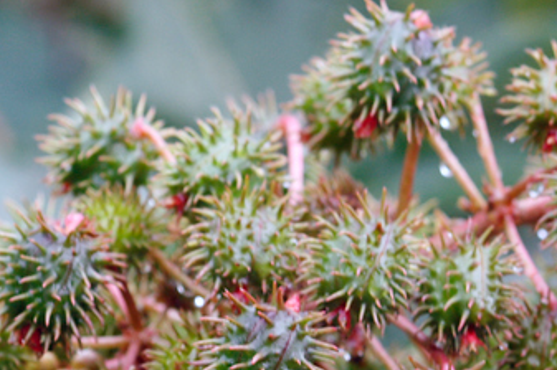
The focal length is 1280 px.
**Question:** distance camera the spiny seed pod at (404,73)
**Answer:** Approximately 20 cm.

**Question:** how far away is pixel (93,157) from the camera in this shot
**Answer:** That's 22 cm.

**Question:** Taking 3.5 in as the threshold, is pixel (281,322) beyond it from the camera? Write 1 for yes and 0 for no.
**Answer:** 1

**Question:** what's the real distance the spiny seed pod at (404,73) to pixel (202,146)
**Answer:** It's about 3 cm.

